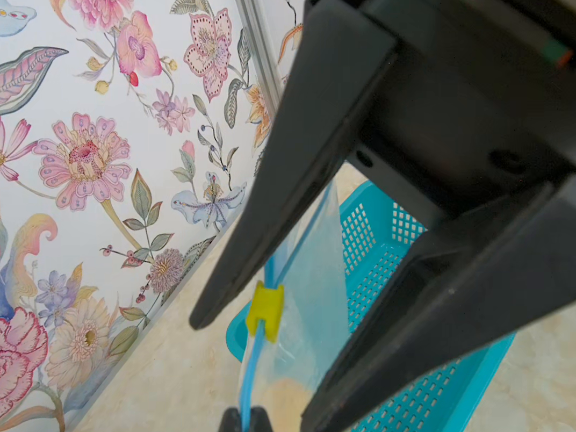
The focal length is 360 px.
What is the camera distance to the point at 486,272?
0.249ft

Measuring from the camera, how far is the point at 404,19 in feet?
0.256

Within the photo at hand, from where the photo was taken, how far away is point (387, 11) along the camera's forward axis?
7.8 centimetres

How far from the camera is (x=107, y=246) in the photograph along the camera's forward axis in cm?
57.1

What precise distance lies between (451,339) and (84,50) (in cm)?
60.0

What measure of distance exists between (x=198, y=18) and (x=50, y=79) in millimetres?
330

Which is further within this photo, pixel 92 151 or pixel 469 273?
pixel 92 151

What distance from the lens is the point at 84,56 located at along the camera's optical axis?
50.9 cm

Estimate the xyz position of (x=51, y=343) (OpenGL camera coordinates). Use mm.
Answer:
(-357, -180, -503)

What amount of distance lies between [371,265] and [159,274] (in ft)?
1.281

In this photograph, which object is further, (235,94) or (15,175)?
(235,94)

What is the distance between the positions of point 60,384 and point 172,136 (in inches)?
17.20

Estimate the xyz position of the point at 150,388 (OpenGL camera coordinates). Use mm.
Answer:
(-216, -252, -537)

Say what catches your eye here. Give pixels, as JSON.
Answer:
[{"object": "zip-top bag", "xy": [315, 295]}]

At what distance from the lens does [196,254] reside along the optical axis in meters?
0.758

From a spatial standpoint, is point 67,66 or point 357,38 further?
point 67,66

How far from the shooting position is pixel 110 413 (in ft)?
1.711

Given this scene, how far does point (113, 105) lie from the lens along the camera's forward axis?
557 millimetres
